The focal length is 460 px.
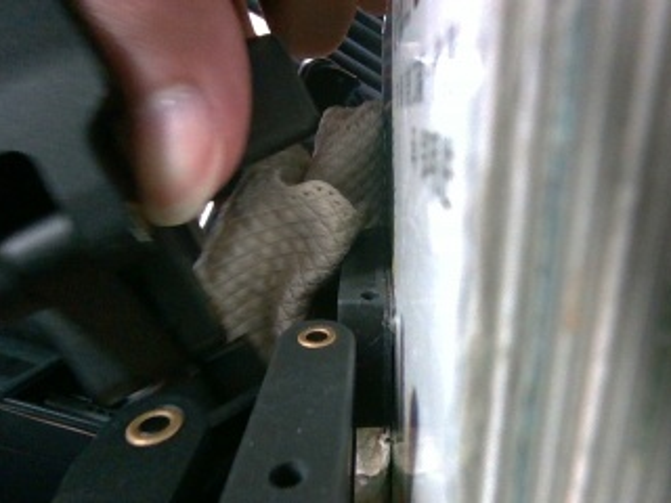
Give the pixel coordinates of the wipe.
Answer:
(275, 252)

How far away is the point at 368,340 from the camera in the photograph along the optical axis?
9.5 cm

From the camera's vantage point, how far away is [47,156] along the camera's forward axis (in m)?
0.056

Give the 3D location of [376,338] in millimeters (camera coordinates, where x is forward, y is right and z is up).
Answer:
(95, 9, -18)

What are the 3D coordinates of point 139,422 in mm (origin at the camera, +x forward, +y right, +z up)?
(69, -28, -25)

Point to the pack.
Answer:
[577, 252]

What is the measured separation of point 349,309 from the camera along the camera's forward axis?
0.309 ft

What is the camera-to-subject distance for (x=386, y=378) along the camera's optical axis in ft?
0.312

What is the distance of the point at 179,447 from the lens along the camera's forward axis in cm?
6.4

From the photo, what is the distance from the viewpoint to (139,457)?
2.51 inches

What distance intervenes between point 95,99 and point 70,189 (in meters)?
0.011

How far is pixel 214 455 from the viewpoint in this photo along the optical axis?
0.068 metres

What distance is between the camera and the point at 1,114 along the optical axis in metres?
0.055
